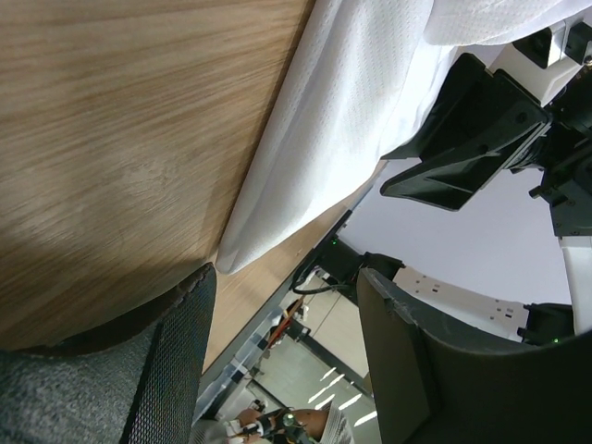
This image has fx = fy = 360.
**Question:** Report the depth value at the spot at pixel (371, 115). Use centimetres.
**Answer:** 12.2cm

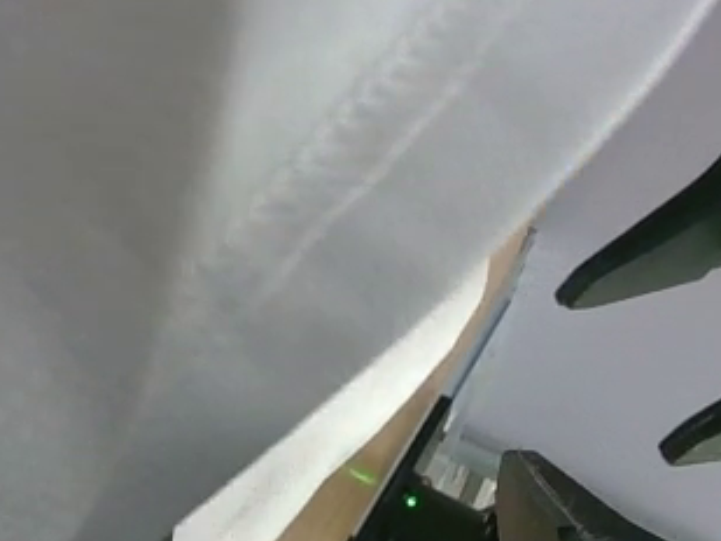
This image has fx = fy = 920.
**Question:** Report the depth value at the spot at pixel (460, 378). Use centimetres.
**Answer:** 74.5cm

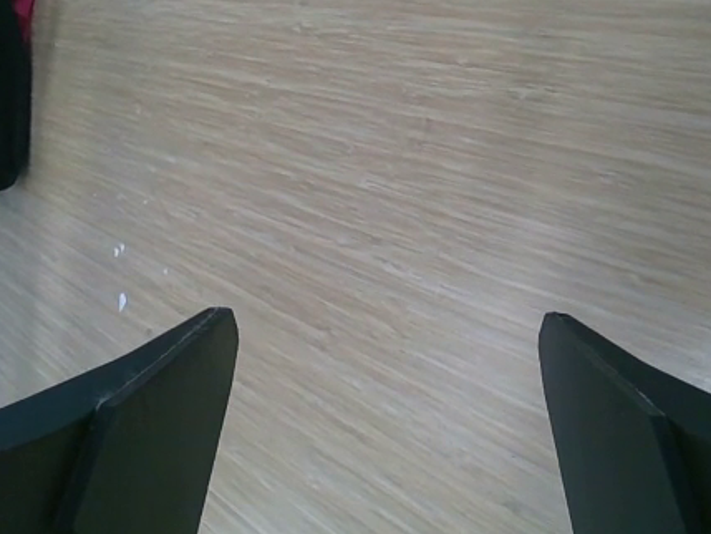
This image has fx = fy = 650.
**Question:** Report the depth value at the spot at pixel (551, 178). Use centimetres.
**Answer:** 28.8cm

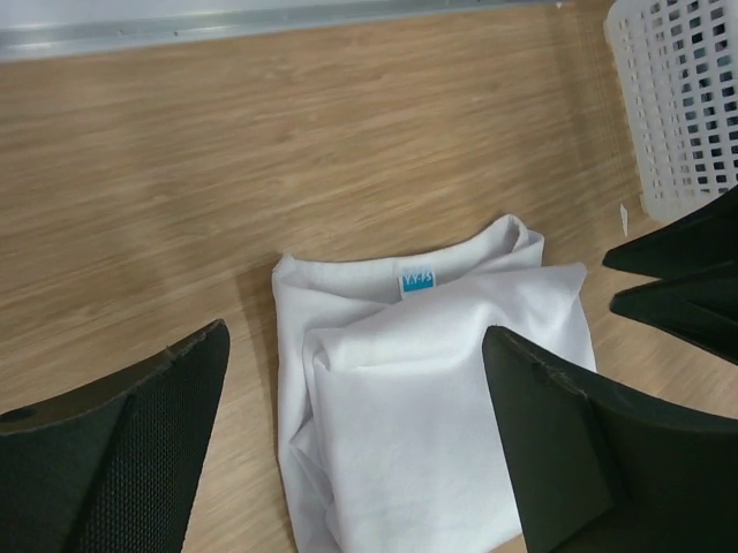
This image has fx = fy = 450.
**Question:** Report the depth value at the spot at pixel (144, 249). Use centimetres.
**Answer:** 20.0cm

